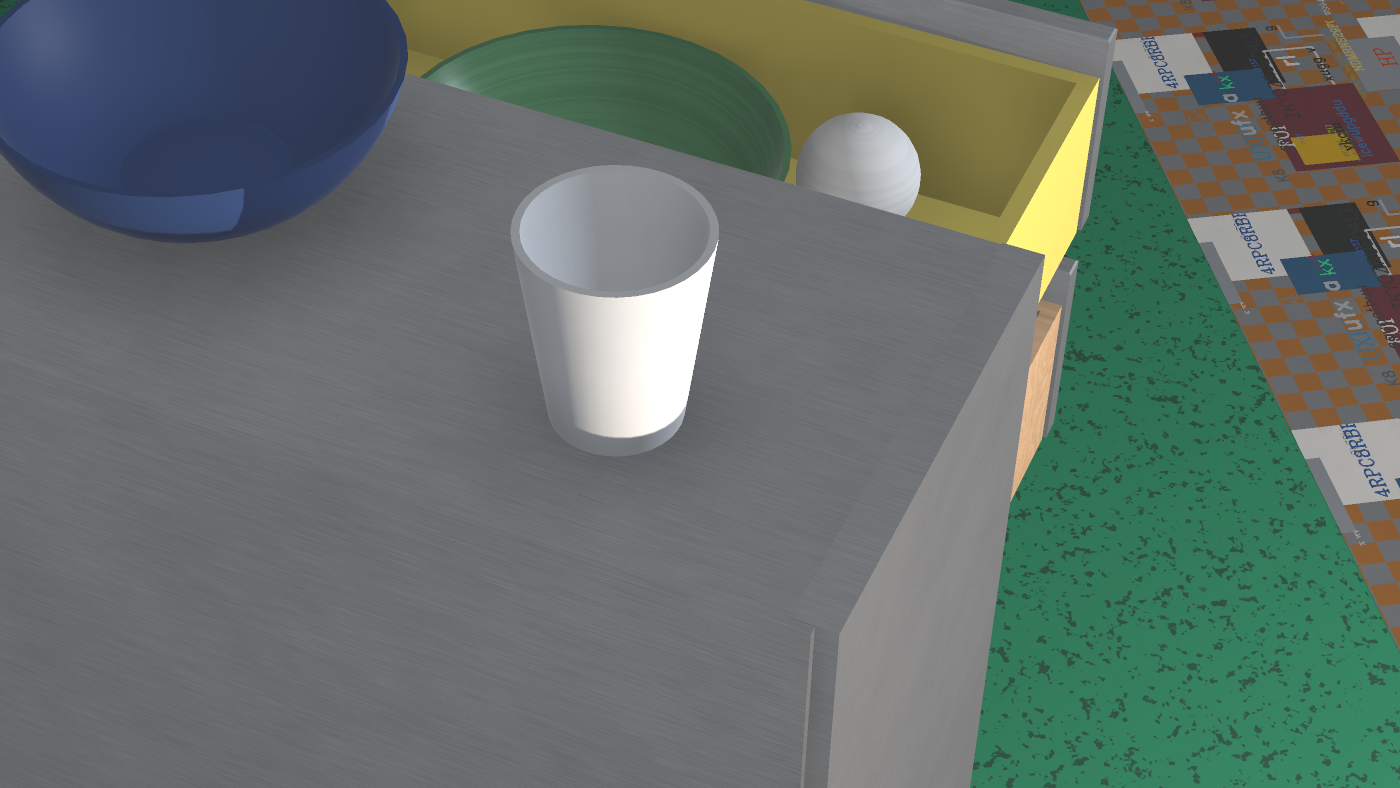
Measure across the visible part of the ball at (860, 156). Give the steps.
Actual size ≈ 5.3 cm
Endpoints: (806, 141), (920, 174)
Size in the image = sqrt((920 - 806)^2 + (174 - 141)^2) = 119 px
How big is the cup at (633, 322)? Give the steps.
Actual size ≈ 9.8 cm
Endpoints: (600, 166), (659, 444)
Size in the image = sqrt((659 - 600)^2 + (444 - 166)^2) = 284 px
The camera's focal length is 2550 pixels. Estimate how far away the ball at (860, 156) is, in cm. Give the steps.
Distance = focal length * actual size / size in the image = 2550 * 5.3 / 119 = 113.6 cm
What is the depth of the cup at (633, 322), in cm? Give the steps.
Distance = focal length * actual size / size in the image = 2550 * 9.8 / 284 = 88.0 cm
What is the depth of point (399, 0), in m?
1.254
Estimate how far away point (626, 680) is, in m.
0.885
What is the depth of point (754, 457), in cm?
88.7
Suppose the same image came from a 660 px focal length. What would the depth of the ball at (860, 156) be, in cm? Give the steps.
Distance = focal length * actual size / size in the image = 660 * 5.3 / 119 = 29.4 cm
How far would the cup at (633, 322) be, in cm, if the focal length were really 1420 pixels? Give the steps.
Distance = focal length * actual size / size in the image = 1420 * 9.8 / 284 = 49.0 cm
